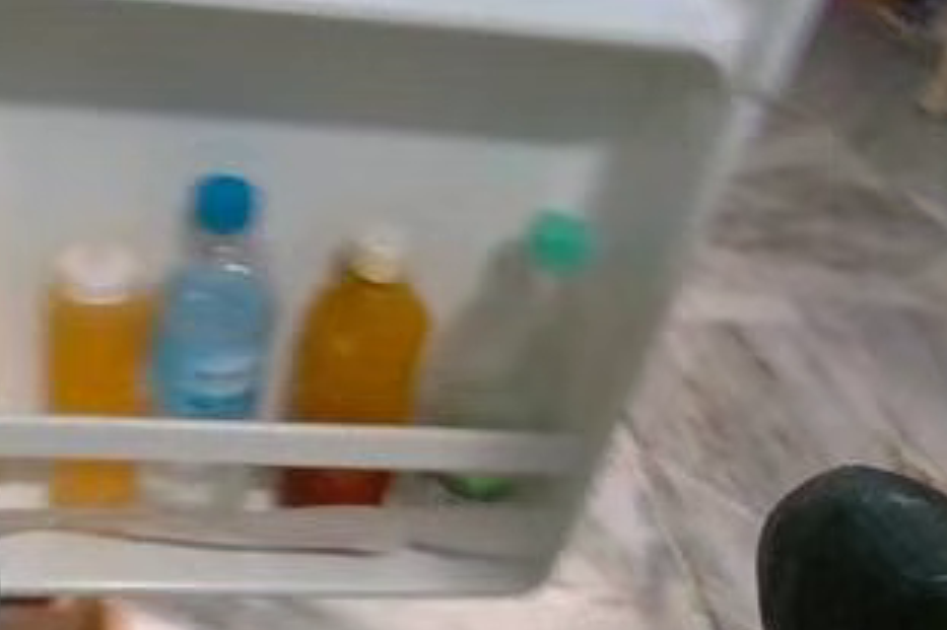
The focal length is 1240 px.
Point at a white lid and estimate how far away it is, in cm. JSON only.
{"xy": [92, 272], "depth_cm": 56.8}
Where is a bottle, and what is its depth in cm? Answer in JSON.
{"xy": [363, 333], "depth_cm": 59.8}
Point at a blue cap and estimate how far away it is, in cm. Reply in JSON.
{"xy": [220, 202], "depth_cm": 53.1}
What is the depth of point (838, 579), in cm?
9.3
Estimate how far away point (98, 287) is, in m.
0.567
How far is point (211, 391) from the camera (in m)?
0.598
